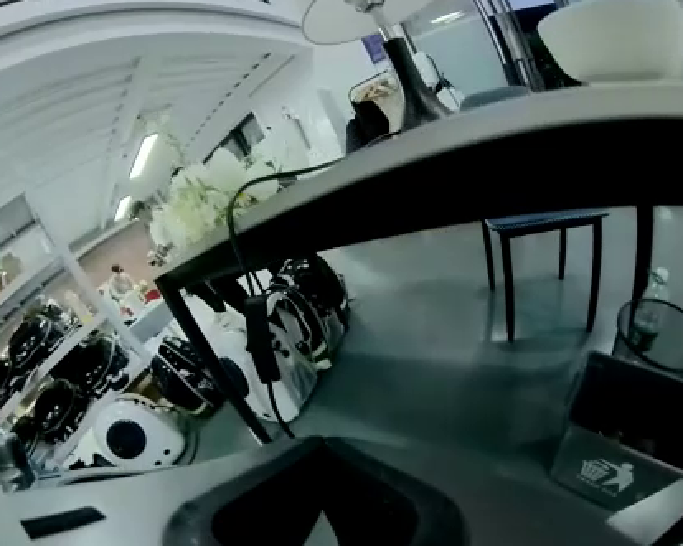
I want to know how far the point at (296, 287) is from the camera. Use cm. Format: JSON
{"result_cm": 108.1}
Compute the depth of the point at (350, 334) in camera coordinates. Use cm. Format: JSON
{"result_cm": 122.6}
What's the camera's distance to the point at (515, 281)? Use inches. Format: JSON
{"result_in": 42.4}
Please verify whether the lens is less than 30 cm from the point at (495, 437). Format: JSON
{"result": false}
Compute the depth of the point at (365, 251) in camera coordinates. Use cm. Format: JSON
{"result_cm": 218.6}
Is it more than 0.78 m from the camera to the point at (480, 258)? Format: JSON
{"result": true}
